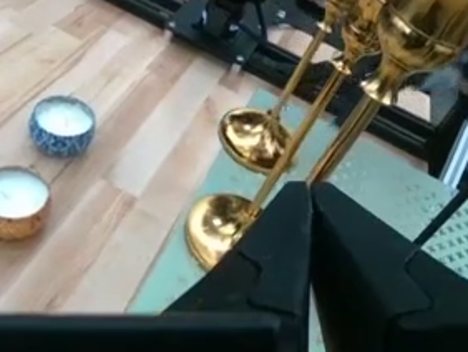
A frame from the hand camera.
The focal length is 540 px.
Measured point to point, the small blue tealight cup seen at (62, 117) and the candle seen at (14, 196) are 111mm apart.
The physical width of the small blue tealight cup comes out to 65mm.
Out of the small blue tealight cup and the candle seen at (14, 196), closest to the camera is the candle.
